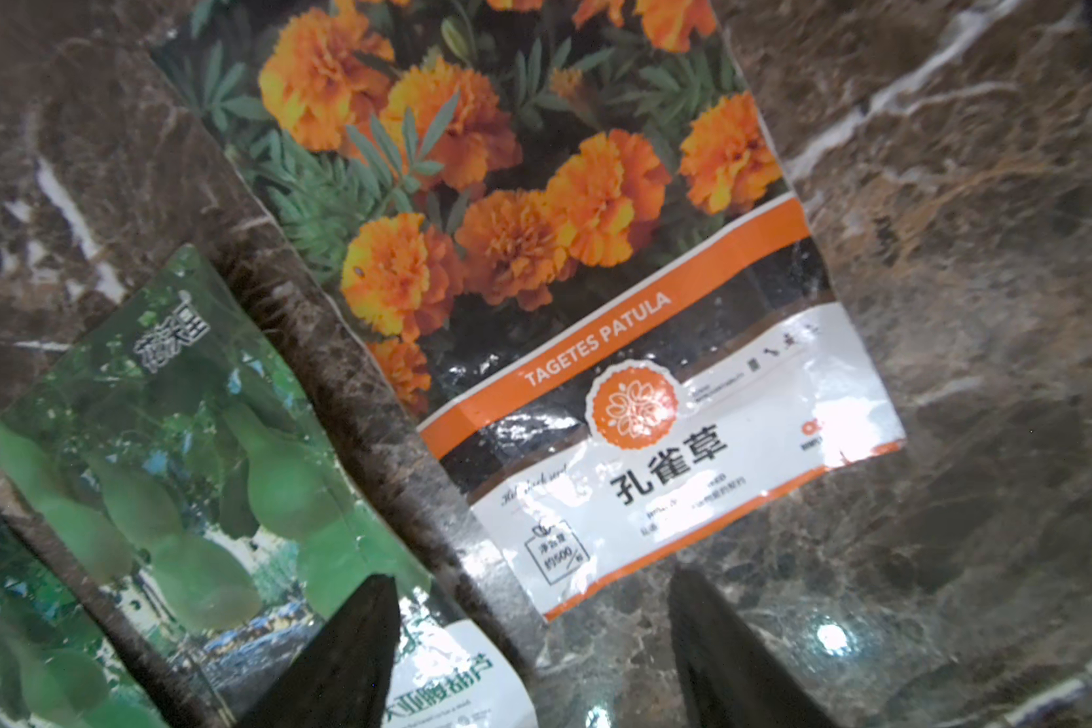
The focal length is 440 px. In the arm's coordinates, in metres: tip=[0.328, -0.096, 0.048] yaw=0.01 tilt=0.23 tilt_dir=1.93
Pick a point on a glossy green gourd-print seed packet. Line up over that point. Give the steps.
Glossy green gourd-print seed packet: at (165, 450)
Where the gripper would land: (544, 496)
Offset right in the picture ≈ -0.118 m
Offset up in the picture ≈ 0.008 m
Picture right, in the arm's axes = (cos(yaw), sin(yaw)) = (cos(0.01), sin(0.01)) = (1.000, 0.010)
Picture up, in the arm's axes = (-sin(yaw), cos(yaw)) = (-0.010, 1.000)
Move = offset right × picture right + offset up × picture up = -0.118 × (1.000, 0.010) + 0.008 × (-0.010, 1.000) = (-0.118, 0.007) m
Target = tip + move = (0.328, -0.096) + (-0.118, 0.007) = (0.210, -0.089) m
Distance to move = √((-0.118)² + 0.007²) = 0.118 m
Lined up already (within 0.02 m)? 0.118 ≥ 0.02, so no
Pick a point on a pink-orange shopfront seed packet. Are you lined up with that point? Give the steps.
Pink-orange shopfront seed packet: at (488, 127)
Where the gripper would land: (544, 496)
Offset right in the picture ≈ -0.016 m
Offset up in the picture ≈ 0.094 m
Picture right, in the arm's axes = (cos(yaw), sin(yaw)) = (cos(0.01), sin(0.01)) = (1.000, 0.010)
Picture up, in the arm's axes = (-sin(yaw), cos(yaw)) = (-0.010, 1.000)
Move = offset right × picture right + offset up × picture up = -0.016 × (1.000, 0.010) + 0.094 × (-0.010, 1.000) = (-0.017, 0.094) m
Target = tip + move = (0.328, -0.096) + (-0.017, 0.094) = (0.311, -0.002) m
Distance to move = √((-0.017)² + 0.094²) = 0.096 m
Lined up (within 0.02 m)? 0.096 ≥ 0.02, so no
